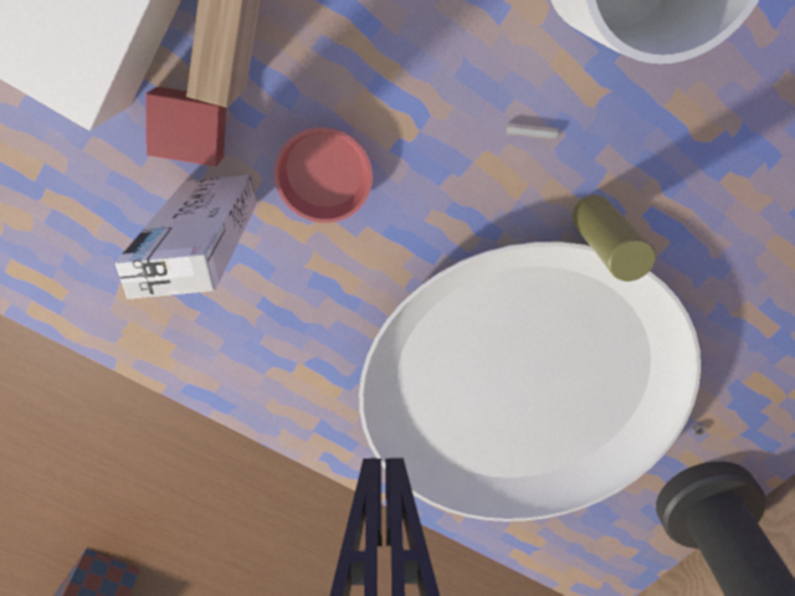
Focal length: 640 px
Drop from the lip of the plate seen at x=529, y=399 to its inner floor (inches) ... 0.9
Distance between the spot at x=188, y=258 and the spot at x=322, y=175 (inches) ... 5.4
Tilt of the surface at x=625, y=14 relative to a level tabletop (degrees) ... 0
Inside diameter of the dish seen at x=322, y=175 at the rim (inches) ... 2.3
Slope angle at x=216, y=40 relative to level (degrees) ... 0
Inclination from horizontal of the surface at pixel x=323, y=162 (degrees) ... 0
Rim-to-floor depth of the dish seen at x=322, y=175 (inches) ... 0.5
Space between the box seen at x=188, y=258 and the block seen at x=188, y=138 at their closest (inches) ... 0.5
